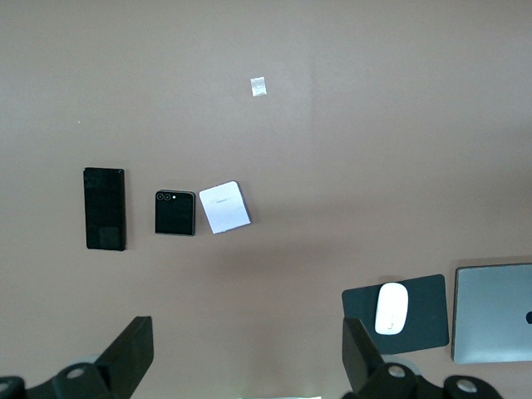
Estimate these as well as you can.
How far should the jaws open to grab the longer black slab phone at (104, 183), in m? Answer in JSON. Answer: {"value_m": 0.074}
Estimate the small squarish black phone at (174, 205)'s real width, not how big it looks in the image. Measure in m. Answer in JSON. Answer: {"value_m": 0.072}
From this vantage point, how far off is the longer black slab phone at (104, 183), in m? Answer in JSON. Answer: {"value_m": 0.585}
